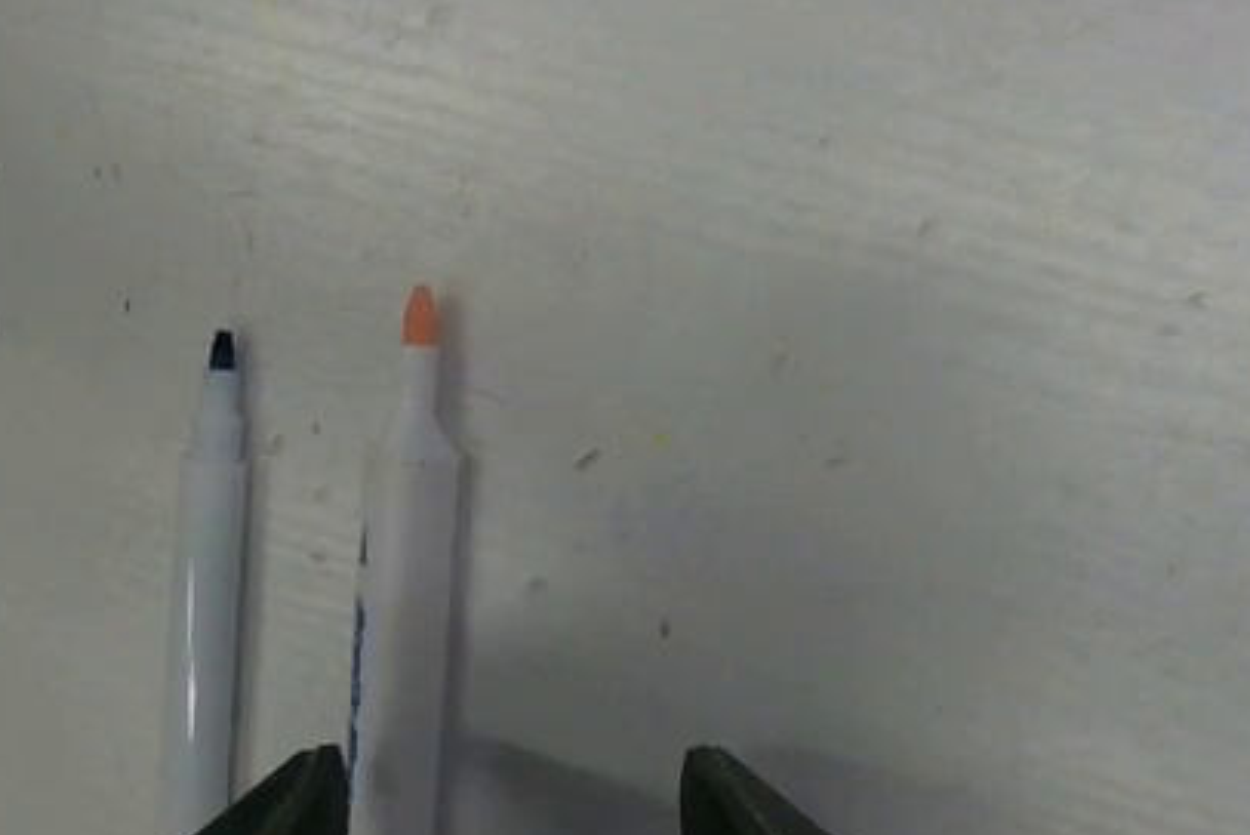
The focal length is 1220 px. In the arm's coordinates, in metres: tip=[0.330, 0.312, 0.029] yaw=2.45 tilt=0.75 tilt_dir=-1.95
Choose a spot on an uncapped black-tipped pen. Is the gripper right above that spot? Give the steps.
Uncapped black-tipped pen: pixel (213, 593)
Going straight down, the gripper lands at: (544, 691)
Gap right in the picture ~ -0.048 m
Gap up in the picture ~ 0.011 m
Picture right, in the arm's axes = (cos(yaw), sin(yaw)) = (cos(2.45), sin(2.45)) = (-0.770, 0.638)
Picture up, in the arm's axes = (-sin(yaw), cos(yaw)) = (-0.638, -0.770)
Move = gap right * picture right + gap up * picture up = -0.048 * (-0.770, 0.638) + 0.011 * (-0.638, -0.770) = (0.030, -0.039) m
Goal = tip + move = (0.330, 0.312) + (0.030, -0.039) = (0.360, 0.273) m
Length of the move = sqrt(0.030**2 + (-0.039)**2) = 0.049 m
Lined up (within 0.02 m)? 0.049 >= 0.02, so no
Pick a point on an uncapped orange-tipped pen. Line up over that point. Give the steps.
Uncapped orange-tipped pen: pixel (401, 654)
Going straight down, the gripper lands at: (544, 691)
Gap right in the picture ~ -0.019 m
Gap up in the picture ~ 0.005 m
Picture right, in the arm's axes = (cos(yaw), sin(yaw)) = (cos(2.45), sin(2.45)) = (-0.770, 0.638)
Picture up, in the arm's axes = (-sin(yaw), cos(yaw)) = (-0.638, -0.770)
Move = gap right * picture right + gap up * picture up = -0.019 * (-0.770, 0.638) + 0.005 * (-0.638, -0.770) = (0.011, -0.016) m
Goal = tip + move = (0.330, 0.312) + (0.011, -0.016) = (0.341, 0.296) m
Length of the move = sqrt(0.011**2 + (-0.016)**2) = 0.019 m
Lined up before moving (within 0.02 m)? 0.019 < 0.02, so yes
